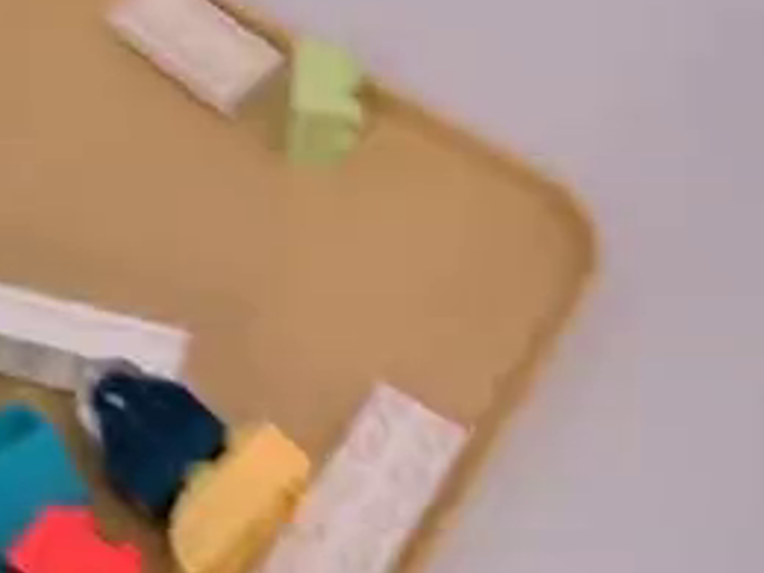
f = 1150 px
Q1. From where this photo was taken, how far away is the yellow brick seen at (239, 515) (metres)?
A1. ~0.319 m

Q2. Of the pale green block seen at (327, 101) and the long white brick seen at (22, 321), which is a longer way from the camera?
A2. the pale green block

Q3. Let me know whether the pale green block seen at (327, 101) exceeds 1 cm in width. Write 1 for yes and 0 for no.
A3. 1

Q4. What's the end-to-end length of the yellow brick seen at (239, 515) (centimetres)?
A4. ~4.9 cm

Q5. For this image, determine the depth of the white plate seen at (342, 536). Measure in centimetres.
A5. ~34.0 cm

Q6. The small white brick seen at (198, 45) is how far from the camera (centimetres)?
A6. ~43.8 cm

